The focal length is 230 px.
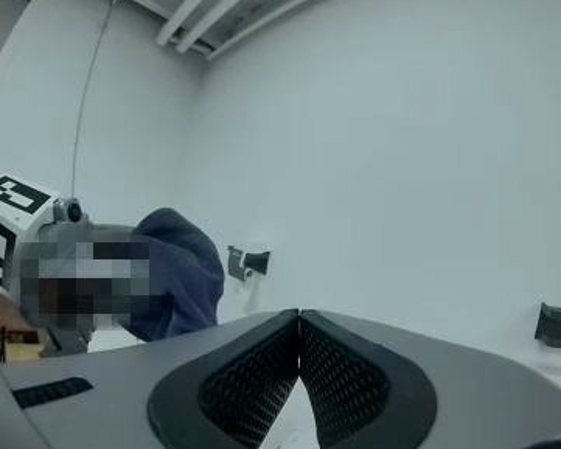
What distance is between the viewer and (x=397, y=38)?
2.232 feet

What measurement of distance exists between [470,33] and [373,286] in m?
0.934

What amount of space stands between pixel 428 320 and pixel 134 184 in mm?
1818

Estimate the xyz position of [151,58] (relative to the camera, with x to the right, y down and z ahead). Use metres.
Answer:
(-1.052, -1.271, 1.468)

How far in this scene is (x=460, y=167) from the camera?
541 mm

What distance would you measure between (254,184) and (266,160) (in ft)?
0.425

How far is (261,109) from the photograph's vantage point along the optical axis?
1176mm

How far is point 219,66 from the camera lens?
5.310 feet

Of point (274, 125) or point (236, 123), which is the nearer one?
point (274, 125)

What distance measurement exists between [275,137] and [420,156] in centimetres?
67.3

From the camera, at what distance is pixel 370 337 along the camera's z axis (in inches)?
3.24

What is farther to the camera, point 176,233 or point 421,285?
point 421,285

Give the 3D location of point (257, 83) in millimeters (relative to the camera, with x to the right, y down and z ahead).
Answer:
(-152, -835, 1243)

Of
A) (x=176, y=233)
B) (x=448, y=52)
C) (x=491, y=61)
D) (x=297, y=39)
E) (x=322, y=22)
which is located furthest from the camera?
(x=297, y=39)

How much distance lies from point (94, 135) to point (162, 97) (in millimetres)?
598

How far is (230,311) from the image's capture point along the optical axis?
3.776ft

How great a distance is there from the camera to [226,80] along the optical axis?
4.948ft

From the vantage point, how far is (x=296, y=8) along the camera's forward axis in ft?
3.640

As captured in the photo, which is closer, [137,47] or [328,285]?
[328,285]

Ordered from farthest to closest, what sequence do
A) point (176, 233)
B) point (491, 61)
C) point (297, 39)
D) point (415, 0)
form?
point (297, 39) > point (415, 0) > point (491, 61) > point (176, 233)

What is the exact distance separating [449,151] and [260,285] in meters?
0.884

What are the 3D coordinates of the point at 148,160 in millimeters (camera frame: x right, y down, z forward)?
(-978, -446, 1578)

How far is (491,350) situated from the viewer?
0.443 m
